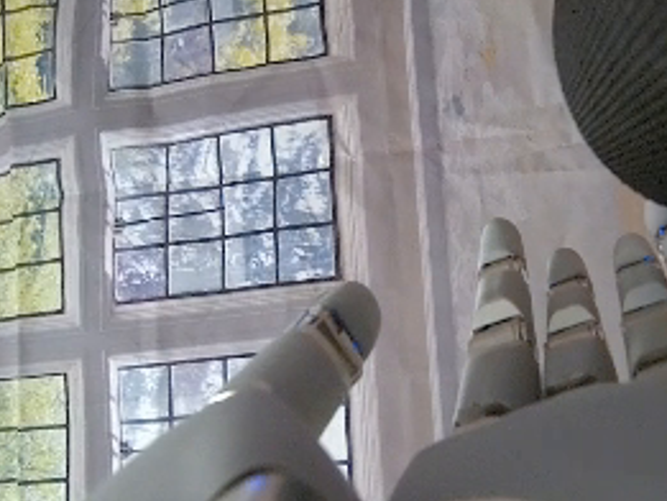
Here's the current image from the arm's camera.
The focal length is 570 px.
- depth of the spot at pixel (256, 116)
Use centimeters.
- approximately 69.5cm
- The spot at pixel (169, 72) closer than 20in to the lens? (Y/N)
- N
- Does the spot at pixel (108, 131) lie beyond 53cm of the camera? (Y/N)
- Y
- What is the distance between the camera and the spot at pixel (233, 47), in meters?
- approximately 0.715m
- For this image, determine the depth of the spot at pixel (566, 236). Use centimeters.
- approximately 55.7cm
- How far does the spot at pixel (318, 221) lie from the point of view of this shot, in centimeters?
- approximately 65.4cm
